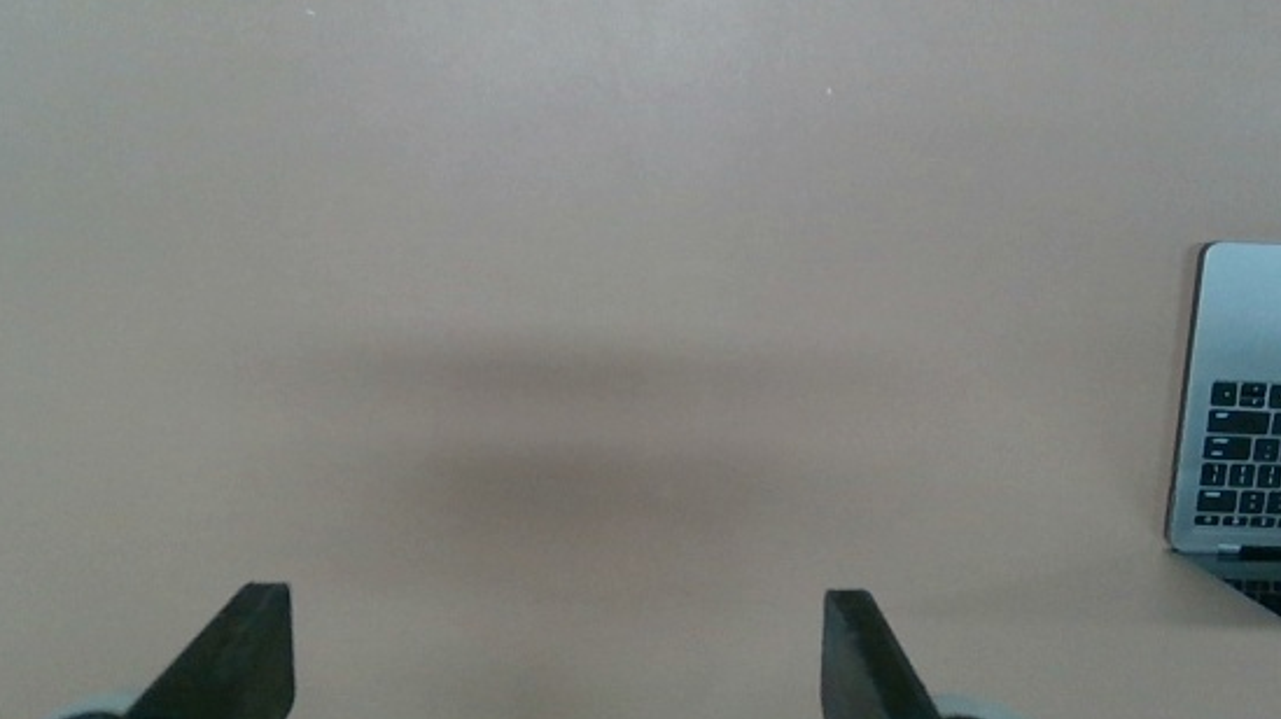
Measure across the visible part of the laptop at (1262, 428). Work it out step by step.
Real size ~ 22.8 cm
Opposite edges: (1262, 243), (1262, 603)
Apparent size = 603 - 243 = 360 px
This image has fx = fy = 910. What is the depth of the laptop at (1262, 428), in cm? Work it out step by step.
Distance from the camera = focal length * real size / apparent size = 910 * 22.8 / 360 = 57.6 cm
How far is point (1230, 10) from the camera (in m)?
0.567
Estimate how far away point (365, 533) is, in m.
0.611
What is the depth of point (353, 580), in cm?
61.5
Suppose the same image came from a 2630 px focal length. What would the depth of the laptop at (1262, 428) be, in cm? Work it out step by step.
Distance from the camera = focal length * real size / apparent size = 2630 * 22.8 / 360 = 166.6 cm
